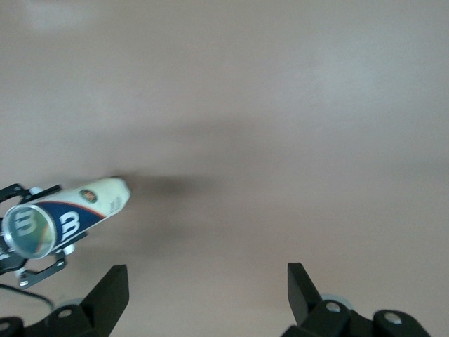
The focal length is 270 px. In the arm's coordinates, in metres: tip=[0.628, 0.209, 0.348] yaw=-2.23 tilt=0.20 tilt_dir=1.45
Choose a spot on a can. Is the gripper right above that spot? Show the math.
Can: pixel (38, 226)
Going straight down, the gripper lands at: (250, 161)
Offset right in the picture ≈ -0.288 m
Offset up in the picture ≈ -0.065 m
Picture right, in the arm's axes = (cos(yaw), sin(yaw)) = (cos(-2.23), sin(-2.23)) = (-0.612, -0.790)
Picture up, in the arm's axes = (-sin(yaw), cos(yaw)) = (0.790, -0.612)
Move = offset right × picture right + offset up × picture up = -0.288 × (-0.612, -0.790) + (-0.065) × (0.790, -0.612) = (0.125, 0.267) m
Target = tip + move = (0.628, 0.209) + (0.125, 0.267) = (0.753, 0.476) m
Distance to move = √(0.125² + 0.267²) = 0.295 m
Lined up (within 0.02 m)? 0.295 ≥ 0.02, so no
